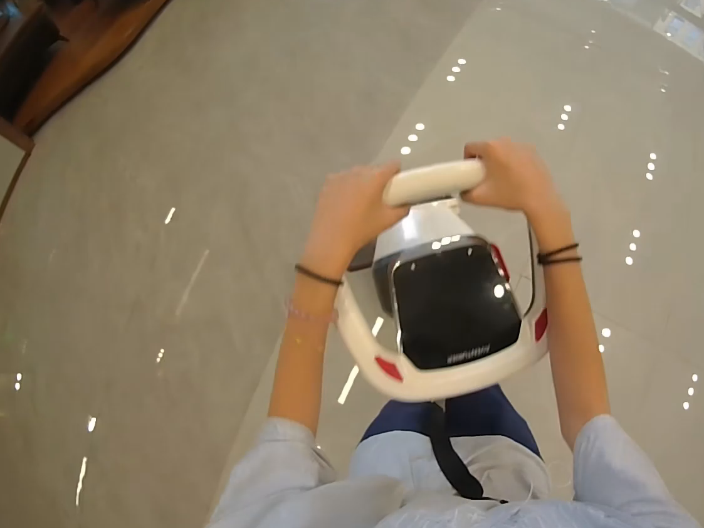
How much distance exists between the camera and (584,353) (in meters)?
0.33

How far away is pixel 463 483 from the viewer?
427 mm

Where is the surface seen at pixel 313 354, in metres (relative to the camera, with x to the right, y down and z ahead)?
(-0.040, 0.089, 0.376)

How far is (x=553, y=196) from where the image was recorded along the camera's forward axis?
13.79 inches

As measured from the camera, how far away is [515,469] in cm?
46.2

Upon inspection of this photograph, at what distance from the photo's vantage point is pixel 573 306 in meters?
0.34

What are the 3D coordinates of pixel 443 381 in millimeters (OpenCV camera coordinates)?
(98, 128, 399)

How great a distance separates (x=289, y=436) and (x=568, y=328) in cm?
30.6

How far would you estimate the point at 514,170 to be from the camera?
14.32 inches

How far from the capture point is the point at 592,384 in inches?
12.69

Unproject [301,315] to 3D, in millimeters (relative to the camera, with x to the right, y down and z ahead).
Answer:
(-50, 49, 370)

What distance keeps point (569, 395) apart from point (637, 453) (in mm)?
103

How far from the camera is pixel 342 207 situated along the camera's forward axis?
0.39 meters

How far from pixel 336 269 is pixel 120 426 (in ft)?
5.81

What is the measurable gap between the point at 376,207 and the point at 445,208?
267 millimetres

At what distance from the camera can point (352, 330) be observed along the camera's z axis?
0.41 metres

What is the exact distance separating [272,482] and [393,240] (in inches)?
14.82
